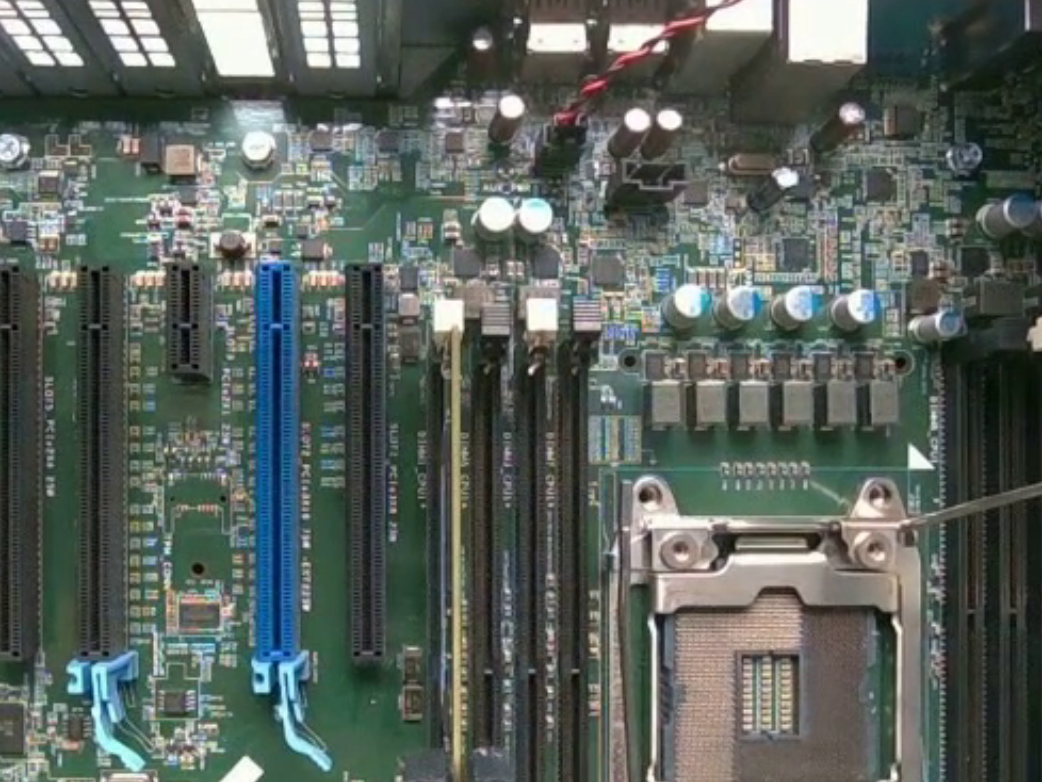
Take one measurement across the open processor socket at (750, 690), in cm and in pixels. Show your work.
Real size ≈ 6.6 cm
Opposite edges: (652, 692), (920, 689)
Size in pixels = √((920 - 652)² + (692 - 689)²) = 268 px
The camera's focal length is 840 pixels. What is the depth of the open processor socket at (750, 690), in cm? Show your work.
Depth = focal length × real size / size in pixels = 840 × 6.6 / 268 = 20.7 cm
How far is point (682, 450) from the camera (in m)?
0.202
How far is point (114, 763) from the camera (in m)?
0.199
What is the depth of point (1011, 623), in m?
0.202
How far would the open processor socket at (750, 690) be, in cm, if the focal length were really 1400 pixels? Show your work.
Depth = focal length × real size / size in pixels = 1400 × 6.6 / 268 = 34.5 cm
